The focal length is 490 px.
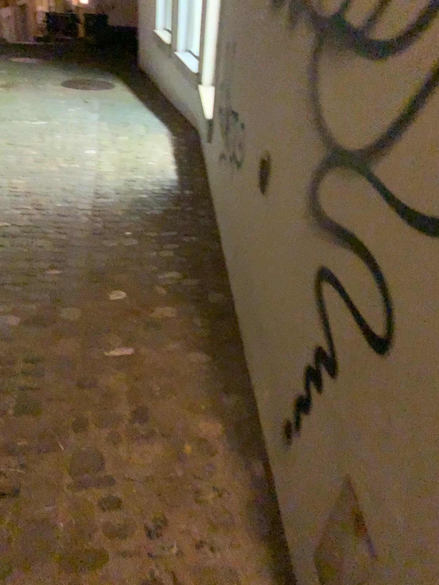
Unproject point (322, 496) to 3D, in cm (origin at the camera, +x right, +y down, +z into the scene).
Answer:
(21, 42, 97)

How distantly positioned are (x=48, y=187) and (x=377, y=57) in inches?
112

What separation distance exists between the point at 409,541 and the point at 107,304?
1.66 m

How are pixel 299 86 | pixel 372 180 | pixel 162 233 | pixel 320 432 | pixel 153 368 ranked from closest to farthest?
pixel 372 180 → pixel 320 432 → pixel 299 86 → pixel 153 368 → pixel 162 233

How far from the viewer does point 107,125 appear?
474 cm

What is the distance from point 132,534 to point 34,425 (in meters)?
0.49

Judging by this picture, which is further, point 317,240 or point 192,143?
point 192,143

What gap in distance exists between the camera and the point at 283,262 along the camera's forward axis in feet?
4.69

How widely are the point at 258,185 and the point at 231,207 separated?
0.75 metres

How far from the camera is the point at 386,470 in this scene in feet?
2.36

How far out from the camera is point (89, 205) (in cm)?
305

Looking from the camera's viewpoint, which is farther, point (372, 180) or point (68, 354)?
point (68, 354)

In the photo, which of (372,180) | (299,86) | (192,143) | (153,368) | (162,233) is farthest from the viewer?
(192,143)

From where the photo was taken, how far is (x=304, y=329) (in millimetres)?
1162

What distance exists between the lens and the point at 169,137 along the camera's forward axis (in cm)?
453

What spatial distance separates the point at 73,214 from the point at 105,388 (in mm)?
1541

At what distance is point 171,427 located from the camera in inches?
60.4

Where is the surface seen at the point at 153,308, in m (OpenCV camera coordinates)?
(-0.28, 0.10, 2.10)

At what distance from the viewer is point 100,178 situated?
3.48 m

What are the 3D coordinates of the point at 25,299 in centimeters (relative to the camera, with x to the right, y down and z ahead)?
(-83, 6, 210)

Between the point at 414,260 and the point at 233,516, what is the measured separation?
909mm

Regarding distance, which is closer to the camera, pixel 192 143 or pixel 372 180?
pixel 372 180

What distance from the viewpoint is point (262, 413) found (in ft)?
5.24
